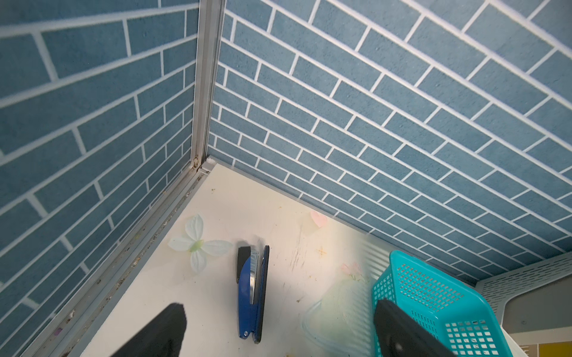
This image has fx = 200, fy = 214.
The true width of the stapler is 0.047 metres.
The picture puts the basket at a depth of 0.475 metres.
Along the camera's viewing axis, the stapler is 0.377 metres out.
